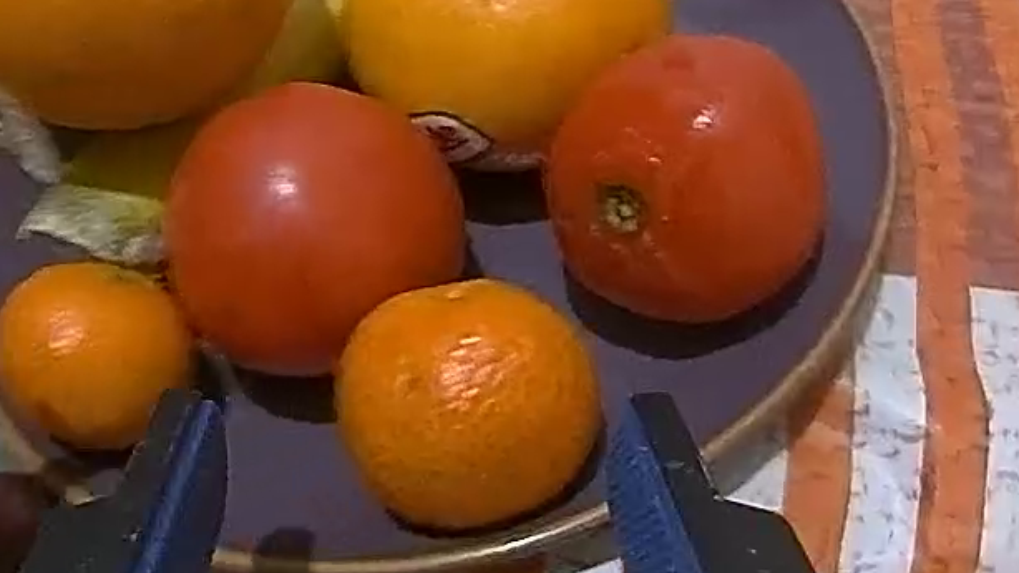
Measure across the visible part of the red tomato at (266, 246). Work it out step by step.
Actual size ~ 4.7 cm
Edges: (181, 309), (420, 133)
Size in pixels = sqrt((420 - 181)**2 + (309 - 133)**2) = 297 px
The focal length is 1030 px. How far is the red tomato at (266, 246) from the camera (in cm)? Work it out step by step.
Depth = focal length * actual size / size in pixels = 1030 * 4.7 / 297 = 16.3 cm
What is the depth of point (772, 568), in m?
0.084
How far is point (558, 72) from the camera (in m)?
0.171
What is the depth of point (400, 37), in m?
0.179
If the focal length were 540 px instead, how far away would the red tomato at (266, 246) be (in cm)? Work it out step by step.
Depth = focal length * actual size / size in pixels = 540 * 4.7 / 297 = 8.5 cm
